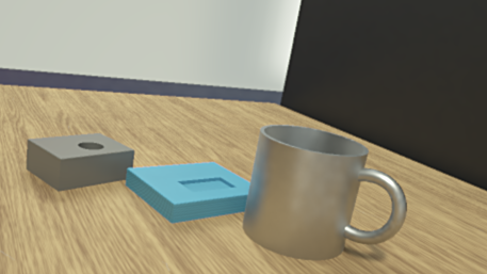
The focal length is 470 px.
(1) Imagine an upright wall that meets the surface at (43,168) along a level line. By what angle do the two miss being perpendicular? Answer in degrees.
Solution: ~90 degrees
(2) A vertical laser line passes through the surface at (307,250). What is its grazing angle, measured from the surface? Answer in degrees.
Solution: ~0 degrees
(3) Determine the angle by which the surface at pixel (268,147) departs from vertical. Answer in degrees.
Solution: ~0 degrees
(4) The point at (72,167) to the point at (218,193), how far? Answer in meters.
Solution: ~0.122m
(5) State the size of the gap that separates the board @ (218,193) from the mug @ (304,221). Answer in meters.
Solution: ~0.006m
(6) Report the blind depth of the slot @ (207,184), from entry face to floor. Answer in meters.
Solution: ~0.003m
